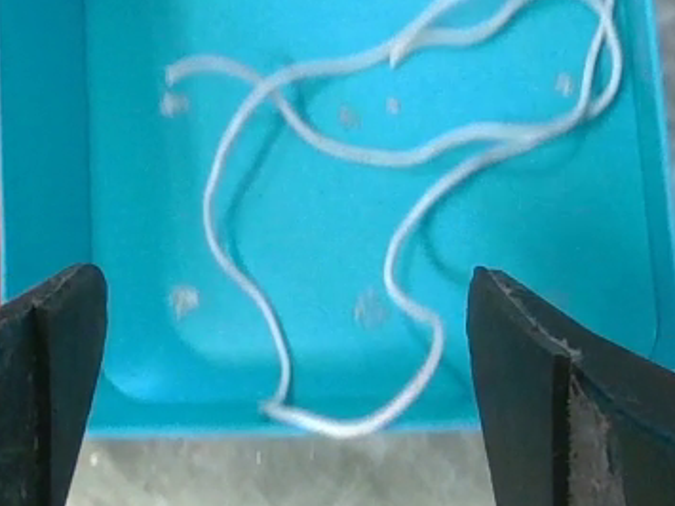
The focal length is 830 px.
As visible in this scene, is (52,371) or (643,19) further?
(643,19)

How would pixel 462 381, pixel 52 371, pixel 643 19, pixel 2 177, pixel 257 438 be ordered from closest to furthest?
pixel 52 371 < pixel 643 19 < pixel 2 177 < pixel 462 381 < pixel 257 438

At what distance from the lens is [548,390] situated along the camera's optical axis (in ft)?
0.319

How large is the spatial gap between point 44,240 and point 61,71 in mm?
59

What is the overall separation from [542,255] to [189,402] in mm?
122

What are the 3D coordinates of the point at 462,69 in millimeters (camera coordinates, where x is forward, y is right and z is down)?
(261, 40, -59)

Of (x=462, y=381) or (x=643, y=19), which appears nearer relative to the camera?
(x=643, y=19)

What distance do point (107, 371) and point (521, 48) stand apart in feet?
0.574

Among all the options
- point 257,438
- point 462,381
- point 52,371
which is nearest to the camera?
point 52,371

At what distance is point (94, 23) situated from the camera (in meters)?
0.288

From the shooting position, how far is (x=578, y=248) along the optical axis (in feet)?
0.830

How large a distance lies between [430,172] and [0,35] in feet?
0.448

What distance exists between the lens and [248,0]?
277 millimetres

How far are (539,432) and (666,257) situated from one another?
0.391ft

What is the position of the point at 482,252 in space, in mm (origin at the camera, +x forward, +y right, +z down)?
(259, 45, -1)

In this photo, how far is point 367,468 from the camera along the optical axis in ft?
0.885

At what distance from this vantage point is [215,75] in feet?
0.915

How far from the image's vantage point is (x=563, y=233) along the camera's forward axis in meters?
0.254

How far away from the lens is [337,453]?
272mm

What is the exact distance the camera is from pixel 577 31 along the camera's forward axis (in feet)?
0.831

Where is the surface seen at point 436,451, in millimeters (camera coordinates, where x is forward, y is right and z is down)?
(265, 31, 62)

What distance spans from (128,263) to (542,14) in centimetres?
16.0
